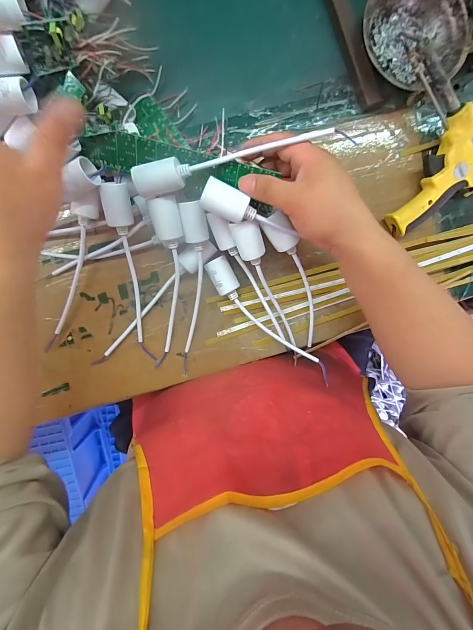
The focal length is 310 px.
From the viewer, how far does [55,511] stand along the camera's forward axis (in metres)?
0.282

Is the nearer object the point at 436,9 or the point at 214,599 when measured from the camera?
the point at 214,599

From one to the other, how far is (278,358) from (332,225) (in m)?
0.191

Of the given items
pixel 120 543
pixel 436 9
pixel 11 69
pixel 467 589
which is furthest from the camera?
pixel 436 9

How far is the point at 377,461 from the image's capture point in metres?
0.235

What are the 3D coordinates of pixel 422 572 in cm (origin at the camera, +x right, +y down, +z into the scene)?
(11.1, 15.4, 18.2)

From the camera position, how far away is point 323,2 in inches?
14.38

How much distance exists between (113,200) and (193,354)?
0.200 meters

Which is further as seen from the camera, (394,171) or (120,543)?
(394,171)

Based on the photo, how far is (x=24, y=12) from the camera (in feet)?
0.822

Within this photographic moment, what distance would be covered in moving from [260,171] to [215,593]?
12.58 inches

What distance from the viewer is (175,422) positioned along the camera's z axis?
337 millimetres

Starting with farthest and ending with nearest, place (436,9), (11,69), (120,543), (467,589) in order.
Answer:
(436,9) → (11,69) → (120,543) → (467,589)

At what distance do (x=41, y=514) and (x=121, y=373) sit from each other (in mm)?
163

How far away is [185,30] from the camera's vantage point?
363mm

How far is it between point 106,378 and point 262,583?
0.285 metres

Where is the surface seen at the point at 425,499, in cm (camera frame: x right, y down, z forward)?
(13.4, 13.0, 21.5)

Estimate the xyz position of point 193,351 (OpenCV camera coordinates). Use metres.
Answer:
(-0.055, 0.047, 0.399)

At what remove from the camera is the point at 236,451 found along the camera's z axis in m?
0.260

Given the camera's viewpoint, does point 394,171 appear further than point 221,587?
Yes

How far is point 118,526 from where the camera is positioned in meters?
0.228

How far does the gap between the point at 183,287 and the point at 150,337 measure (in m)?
0.076

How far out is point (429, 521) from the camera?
20.3 centimetres
